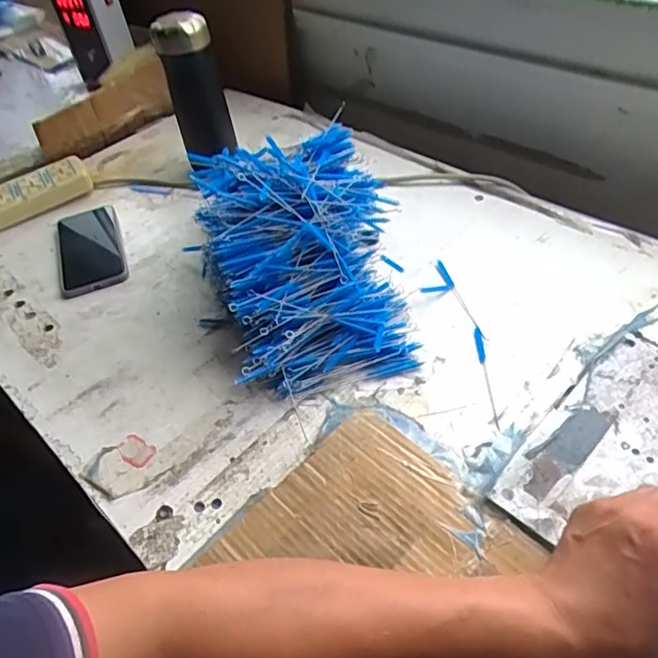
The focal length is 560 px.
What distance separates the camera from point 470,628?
1.045ft

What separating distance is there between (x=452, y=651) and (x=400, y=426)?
19.9 cm

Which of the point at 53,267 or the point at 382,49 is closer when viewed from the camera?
the point at 53,267

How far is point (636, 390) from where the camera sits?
0.487 m

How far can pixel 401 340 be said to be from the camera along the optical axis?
55.1 cm

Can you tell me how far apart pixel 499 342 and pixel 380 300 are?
0.411 feet

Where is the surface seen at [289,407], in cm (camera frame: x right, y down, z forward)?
(-3.7, 7.3, 52.2)

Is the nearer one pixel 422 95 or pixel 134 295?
pixel 134 295

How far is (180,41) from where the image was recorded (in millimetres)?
649

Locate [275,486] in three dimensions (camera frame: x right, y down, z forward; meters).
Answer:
(-0.045, 0.132, 0.470)

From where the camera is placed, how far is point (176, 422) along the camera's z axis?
525mm

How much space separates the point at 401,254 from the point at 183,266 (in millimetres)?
265

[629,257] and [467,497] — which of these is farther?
[629,257]

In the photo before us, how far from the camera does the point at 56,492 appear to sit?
127.6 centimetres

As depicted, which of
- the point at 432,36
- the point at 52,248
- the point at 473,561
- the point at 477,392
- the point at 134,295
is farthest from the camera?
the point at 432,36

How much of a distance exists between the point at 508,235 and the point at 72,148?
73.0cm

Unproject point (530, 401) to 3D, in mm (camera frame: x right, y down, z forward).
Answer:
(181, 66, 503)

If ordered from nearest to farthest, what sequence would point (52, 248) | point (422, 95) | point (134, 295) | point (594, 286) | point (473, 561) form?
point (473, 561) < point (594, 286) < point (134, 295) < point (52, 248) < point (422, 95)

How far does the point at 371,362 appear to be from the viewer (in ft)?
1.765

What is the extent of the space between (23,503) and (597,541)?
4.268 feet

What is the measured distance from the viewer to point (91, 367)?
583 mm

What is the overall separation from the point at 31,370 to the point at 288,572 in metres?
0.412

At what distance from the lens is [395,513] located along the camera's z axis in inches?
17.31
